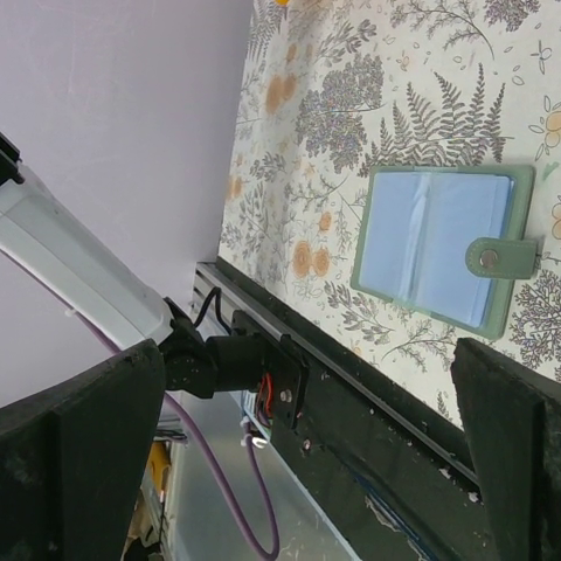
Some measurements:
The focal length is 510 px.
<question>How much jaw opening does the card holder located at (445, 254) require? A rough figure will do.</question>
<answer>10 centimetres</answer>
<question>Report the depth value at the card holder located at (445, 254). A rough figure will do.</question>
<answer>33 centimetres</answer>
